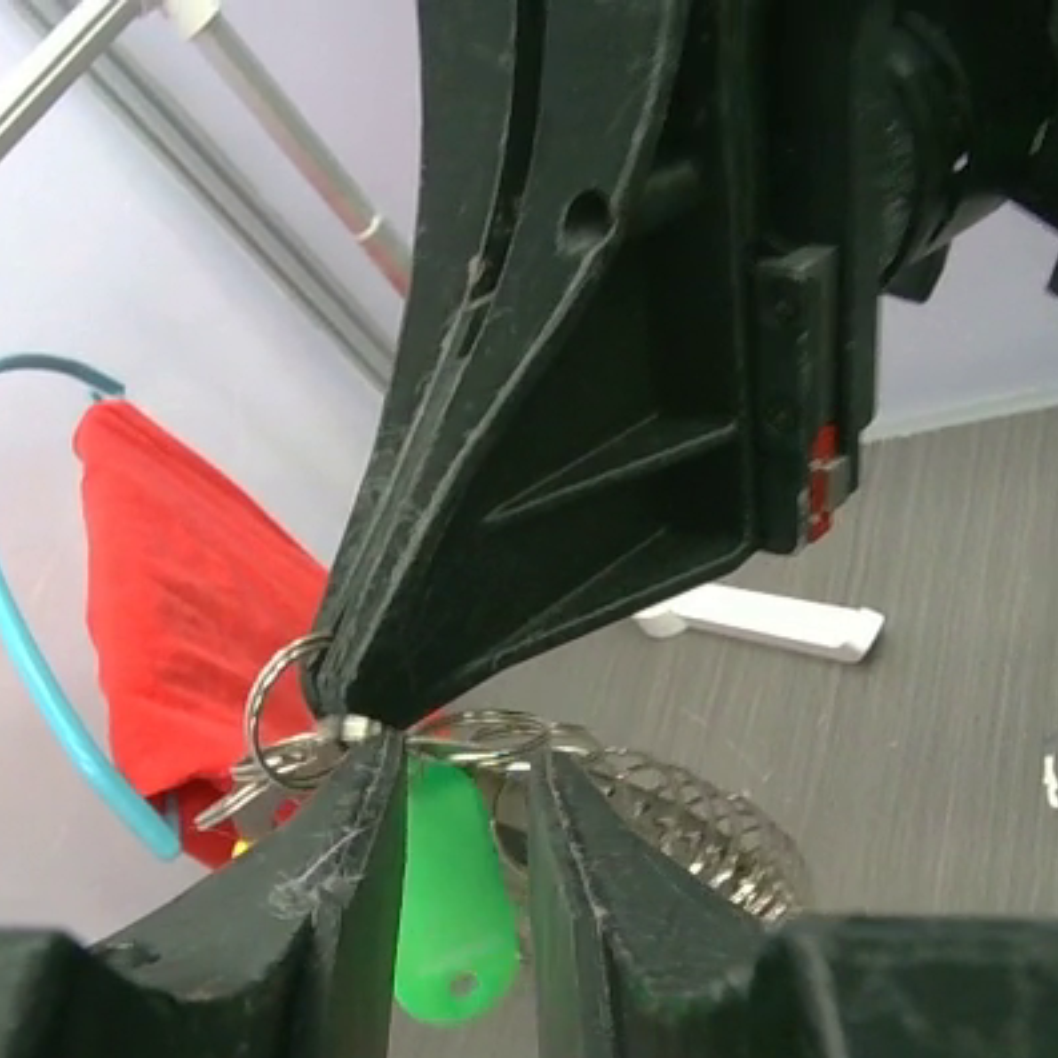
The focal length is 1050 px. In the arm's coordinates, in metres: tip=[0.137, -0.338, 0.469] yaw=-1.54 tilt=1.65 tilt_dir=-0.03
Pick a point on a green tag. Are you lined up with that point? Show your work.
Green tag: pixel (446, 894)
Going straight down, the gripper lands at: (477, 773)
Error right in the picture ≈ -0.012 m
Error up in the picture ≈ -0.012 m
Picture right, in the arm's axes = (cos(yaw), sin(yaw)) = (cos(-1.54), sin(-1.54)) = (0.031, -1.000)
Picture up, in the arm's axes = (-sin(yaw), cos(yaw)) = (1.000, 0.031)
Move = error right * picture right + error up * picture up = -0.012 * (0.031, -1.000) + (-0.012) * (1.000, 0.031) = (-0.012, 0.012) m
Target = tip + move = (0.137, -0.338) + (-0.012, 0.012) = (0.125, -0.326) m
Length of the move = sqrt((-0.012)^2 + 0.012^2) = 0.017 m
Lined up (within 0.02 m)? 0.017 < 0.02, so yes
